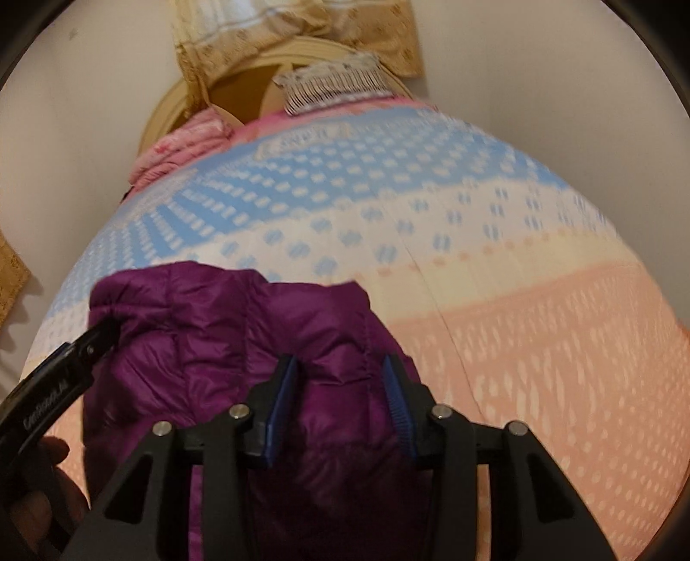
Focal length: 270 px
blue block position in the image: No blue block in this image.
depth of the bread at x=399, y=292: Not in view.
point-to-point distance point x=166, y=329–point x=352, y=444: 4.5 inches.
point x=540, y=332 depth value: 7.0 inches.
